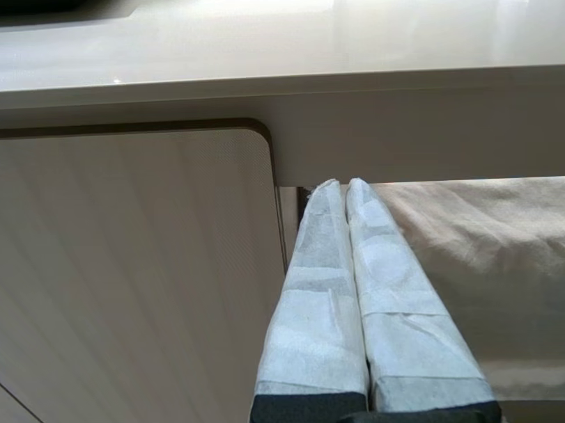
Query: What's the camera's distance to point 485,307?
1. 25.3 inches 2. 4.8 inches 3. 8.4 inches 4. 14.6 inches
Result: 1. 25.3 inches
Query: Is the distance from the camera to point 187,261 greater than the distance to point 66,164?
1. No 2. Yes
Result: 2. Yes
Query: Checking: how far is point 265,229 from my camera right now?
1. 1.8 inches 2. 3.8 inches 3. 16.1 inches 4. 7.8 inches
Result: 3. 16.1 inches
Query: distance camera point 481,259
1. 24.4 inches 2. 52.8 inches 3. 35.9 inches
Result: 1. 24.4 inches
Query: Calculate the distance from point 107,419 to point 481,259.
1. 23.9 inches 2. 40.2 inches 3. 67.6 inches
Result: 1. 23.9 inches
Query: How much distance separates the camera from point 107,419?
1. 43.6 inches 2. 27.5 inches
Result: 2. 27.5 inches
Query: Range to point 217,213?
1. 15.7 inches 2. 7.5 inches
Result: 1. 15.7 inches
